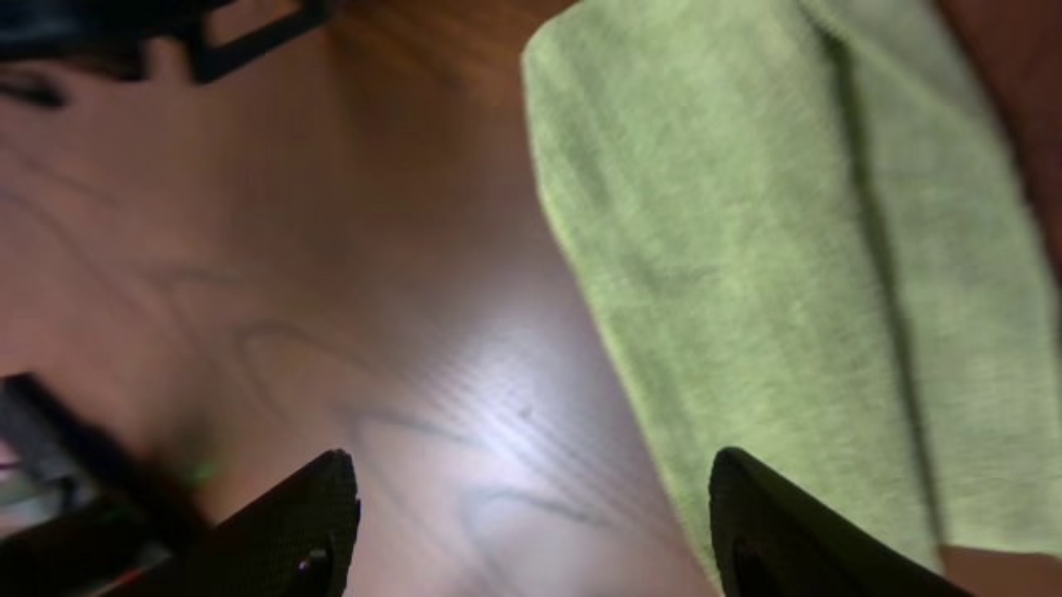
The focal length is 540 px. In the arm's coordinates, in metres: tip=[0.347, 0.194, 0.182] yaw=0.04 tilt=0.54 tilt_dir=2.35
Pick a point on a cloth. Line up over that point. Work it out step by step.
Cloth: at (780, 188)
Where the gripper would land: (670, 353)
Gap right in the picture ≈ 0.049 m
Gap up in the picture ≈ 0.080 m
Picture right, in the arm's axes = (cos(yaw), sin(yaw)) = (cos(0.04), sin(0.04)) = (0.999, 0.040)
Picture up, in the arm's axes = (-sin(yaw), cos(yaw)) = (-0.040, 0.999)
Move = gap right * picture right + gap up * picture up = 0.049 * (0.999, 0.040) + 0.080 * (-0.040, 0.999) = (0.046, 0.082) m
New position = tip + move = (0.347, 0.194) + (0.046, 0.082) = (0.393, 0.276) m
Length of the move = sqrt(0.046^2 + 0.082^2) = 0.094 m
Already lined up (within 0.02 m)? 0.094 >= 0.02, so no
